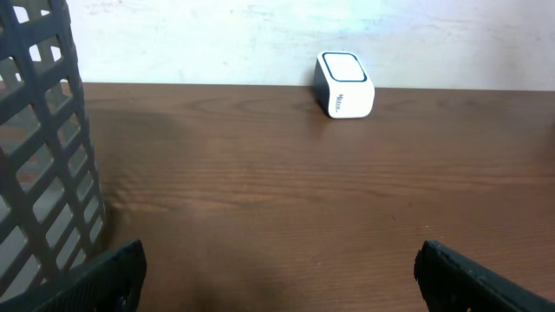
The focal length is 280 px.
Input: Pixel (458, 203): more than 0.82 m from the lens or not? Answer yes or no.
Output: No
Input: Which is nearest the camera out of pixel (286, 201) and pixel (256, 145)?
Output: Pixel (286, 201), by the look of it.
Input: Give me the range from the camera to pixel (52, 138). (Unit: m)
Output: 0.153 m from the camera.
